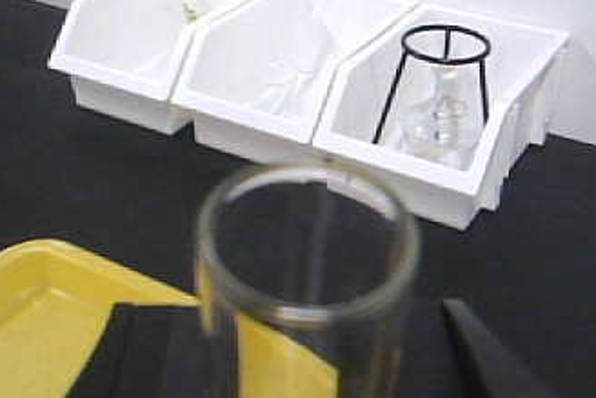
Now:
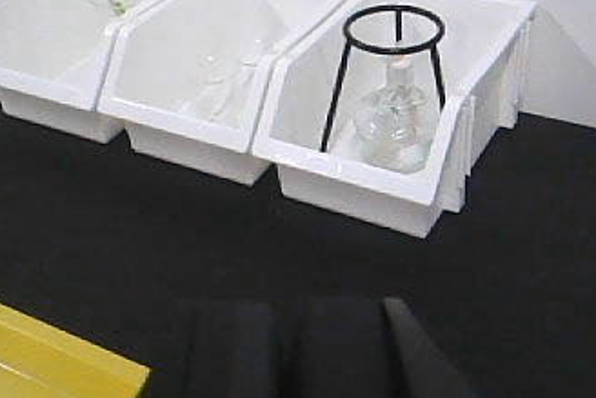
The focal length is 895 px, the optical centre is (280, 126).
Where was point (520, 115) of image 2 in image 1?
[548, 135]
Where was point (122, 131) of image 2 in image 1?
[189, 123]
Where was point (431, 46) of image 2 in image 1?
[479, 60]
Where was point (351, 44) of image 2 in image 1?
[408, 54]
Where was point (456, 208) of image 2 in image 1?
[493, 206]
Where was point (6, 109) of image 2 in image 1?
[79, 101]
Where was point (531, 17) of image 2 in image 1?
[565, 45]
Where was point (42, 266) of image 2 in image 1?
[120, 231]
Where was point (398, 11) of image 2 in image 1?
[448, 31]
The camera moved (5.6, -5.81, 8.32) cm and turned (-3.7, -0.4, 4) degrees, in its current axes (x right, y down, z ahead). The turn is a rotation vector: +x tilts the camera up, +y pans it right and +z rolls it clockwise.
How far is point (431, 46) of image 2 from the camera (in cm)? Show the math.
Same point in image 1: (479, 60)
Lens distortion: small
Without the rotation = (479, 60) rotated by (3.7, 0.4, -4) degrees = (480, -13)
Parallax in y = -13 - 46 = -59 px
Pixels from centre = -13 - 126 = -139 px
Depth = (focal length * move down - pixels from centre * move ahead) / parallax = (895 * (-5.81) - (-139) * 8.32) / (-59) = (-5199.95 - (-1156.48)) / (-59) = -4043.47 / (-59) = 68.5 cm
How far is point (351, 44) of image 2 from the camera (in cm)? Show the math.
Same point in image 1: (408, 54)
Lens distortion: small
Without the rotation = (408, 54) rotated by (3.7, 0.4, -4) degrees = (408, -14)
Parallax in y = -14 - 44 = -58 px
Pixels from centre = -14 - 126 = -140 px
Depth = (focal length * move down - pixels from centre * move ahead) / parallax = (895 * (-5.81) - (-140) * 8.32) / (-58) = (-5199.95 - (-1164.8)) / (-58) = -4035.15 / (-58) = 69.6 cm
